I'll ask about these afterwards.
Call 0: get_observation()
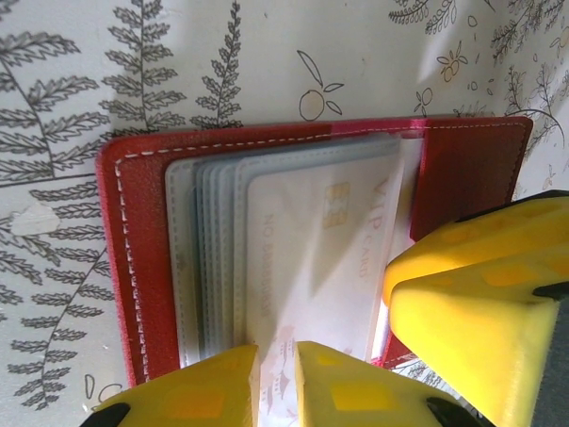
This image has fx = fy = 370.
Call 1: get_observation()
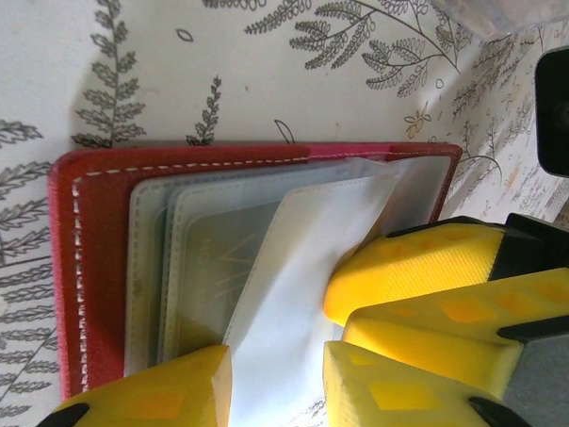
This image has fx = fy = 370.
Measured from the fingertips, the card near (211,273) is 3 cm away.
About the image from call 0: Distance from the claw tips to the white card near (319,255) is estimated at 3 cm.
